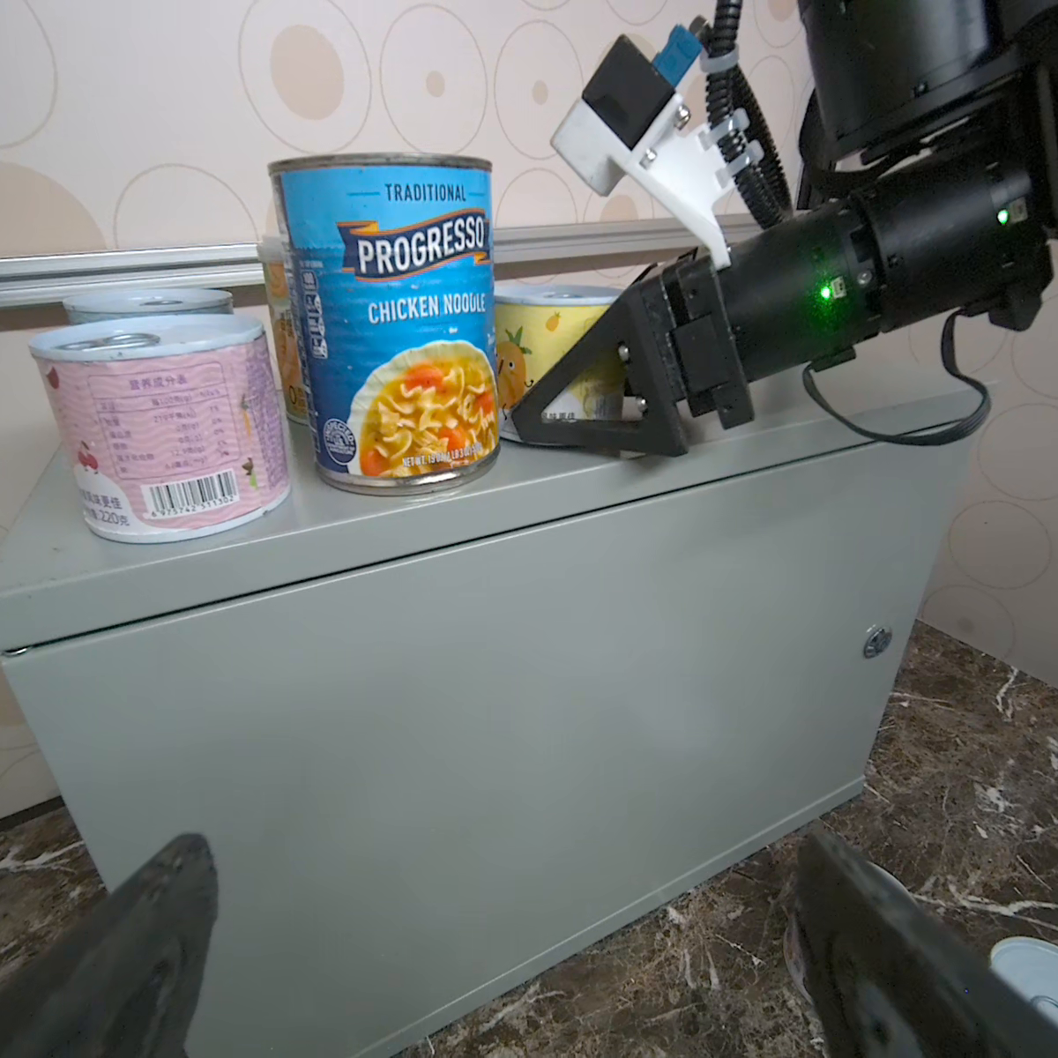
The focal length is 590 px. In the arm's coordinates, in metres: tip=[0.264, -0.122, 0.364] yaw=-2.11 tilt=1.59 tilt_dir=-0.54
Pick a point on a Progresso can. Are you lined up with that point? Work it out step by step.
Progresso can: at (383, 218)
Going straight down, the gripper lands: below the image
Error right in the image: about -0.037 m
Error up in the image: about 0.159 m
Image right, in the arm's axes = (cos(yaw), sin(yaw)) = (cos(-2.11), sin(-2.11)) = (-0.513, -0.858)
Image up, in the arm's axes = (-sin(yaw), cos(yaw)) = (0.858, -0.513)
Move = error right * image right + error up * image up = -0.037 * (-0.513, -0.858) + 0.159 * (0.858, -0.513) = (0.155, -0.050) m
Target = tip + move = (0.264, -0.122) + (0.155, -0.050) = (0.419, -0.172) m
Length of the move = sqrt(0.155^2 + (-0.050)^2) = 0.163 m
Lined up (within 0.02 m)? 0.163 >= 0.02, so no
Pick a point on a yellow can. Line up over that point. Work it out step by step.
Yellow can: at (547, 317)
Going straight down, the gripper lands: below the image
Error right in the image: about 0.023 m
Error up in the image: about 0.215 m
Image right, in the arm's axes = (cos(yaw), sin(yaw)) = (cos(-2.11), sin(-2.11)) = (-0.513, -0.858)
Image up, in the arm's axes = (-sin(yaw), cos(yaw)) = (0.858, -0.513)
Move = error right * image right + error up * image up = 0.023 * (-0.513, -0.858) + 0.215 * (0.858, -0.513) = (0.173, -0.130) m
Target = tip + move = (0.264, -0.122) + (0.173, -0.130) = (0.437, -0.252) m
Length of the move = sqrt(0.173^2 + (-0.130)^2) = 0.216 m
Lined up before the move (within 0.02 m)? 0.216 >= 0.02, so no
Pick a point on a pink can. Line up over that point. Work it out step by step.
Pink can: at (159, 387)
Going straight down, the gripper lands: below the image
Error right in the image: about -0.109 m
Error up in the image: about 0.129 m
Image right, in the arm's axes = (cos(yaw), sin(yaw)) = (cos(-2.11), sin(-2.11)) = (-0.513, -0.858)
Image up, in the arm's axes = (-sin(yaw), cos(yaw)) = (0.858, -0.513)
Move = error right * image right + error up * image up = -0.109 * (-0.513, -0.858) + 0.129 * (0.858, -0.513) = (0.167, 0.027) m
Target = tip + move = (0.264, -0.122) + (0.167, 0.027) = (0.431, -0.095) m
Length of the move = sqrt(0.167^2 + 0.027^2) = 0.169 m
Lined up before the move (within 0.02 m)? 0.169 >= 0.02, so no
